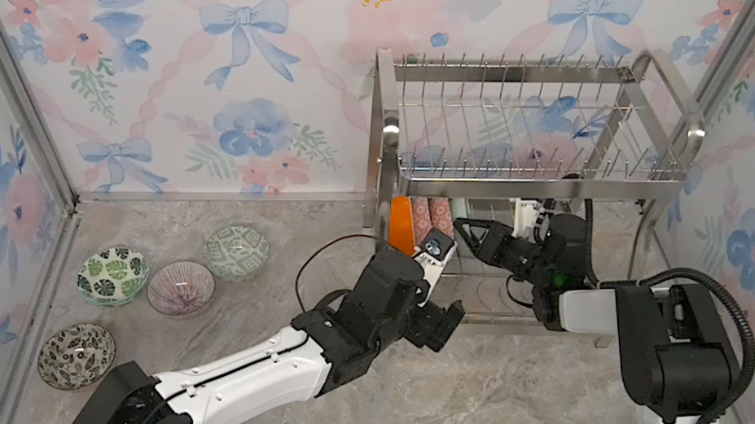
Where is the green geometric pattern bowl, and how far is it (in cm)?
(231, 252), 111.8 cm
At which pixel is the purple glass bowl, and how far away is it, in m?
(180, 287), 1.066 m
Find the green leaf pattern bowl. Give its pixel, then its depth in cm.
(111, 276), 108.5 cm
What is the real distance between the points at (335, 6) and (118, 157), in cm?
52.1
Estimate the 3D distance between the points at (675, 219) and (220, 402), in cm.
105.6
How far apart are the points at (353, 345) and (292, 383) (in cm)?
8.8
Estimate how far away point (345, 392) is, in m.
0.957
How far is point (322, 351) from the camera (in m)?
0.607
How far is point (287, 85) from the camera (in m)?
1.072
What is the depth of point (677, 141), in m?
1.139
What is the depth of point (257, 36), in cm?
100.8
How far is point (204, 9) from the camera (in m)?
0.970
